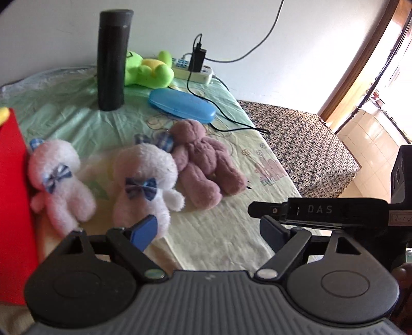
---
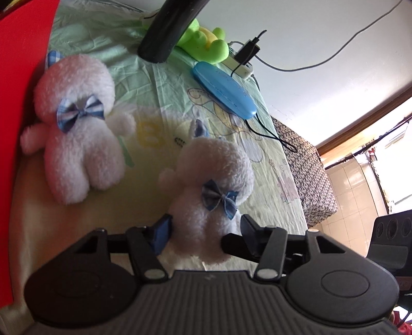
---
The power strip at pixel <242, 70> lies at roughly forty-seven centimetres from the camera.
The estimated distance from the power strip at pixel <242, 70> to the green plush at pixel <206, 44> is seventeen centimetres.
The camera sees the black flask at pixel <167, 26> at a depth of twenty-three centimetres.
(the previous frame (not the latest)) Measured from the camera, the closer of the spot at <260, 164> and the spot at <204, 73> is the spot at <260, 164>.
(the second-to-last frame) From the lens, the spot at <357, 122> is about one hundred ninety-three centimetres away.
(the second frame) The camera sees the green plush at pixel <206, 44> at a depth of thirty-three centimetres.
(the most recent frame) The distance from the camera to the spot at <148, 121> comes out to twenty-two centimetres.
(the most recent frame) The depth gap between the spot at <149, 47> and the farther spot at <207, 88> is nine centimetres.
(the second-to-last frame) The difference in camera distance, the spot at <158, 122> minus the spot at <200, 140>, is six centimetres.
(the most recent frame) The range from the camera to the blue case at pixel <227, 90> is thirty-four centimetres.
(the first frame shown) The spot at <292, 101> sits ninety-eight centimetres from the camera.
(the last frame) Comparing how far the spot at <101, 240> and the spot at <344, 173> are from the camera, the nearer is the spot at <101, 240>.
